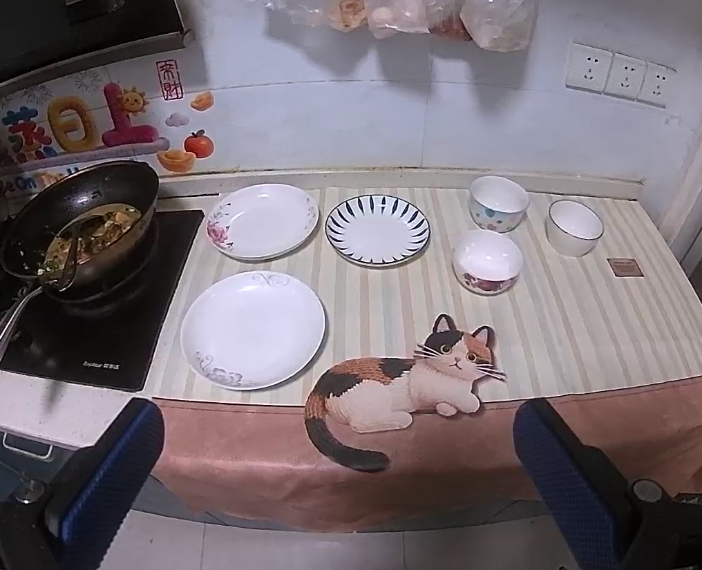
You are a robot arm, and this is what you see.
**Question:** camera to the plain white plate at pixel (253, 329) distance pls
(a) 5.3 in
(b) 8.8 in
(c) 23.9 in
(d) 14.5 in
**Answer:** c

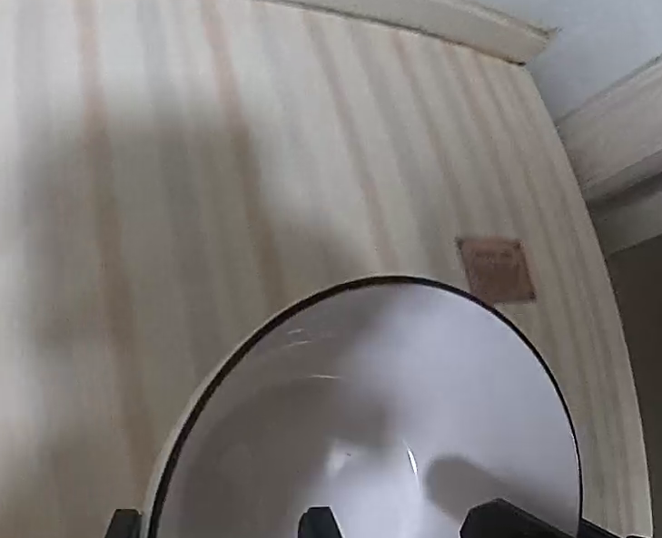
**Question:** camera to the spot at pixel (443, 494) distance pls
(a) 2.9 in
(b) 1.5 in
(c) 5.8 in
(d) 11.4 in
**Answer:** c

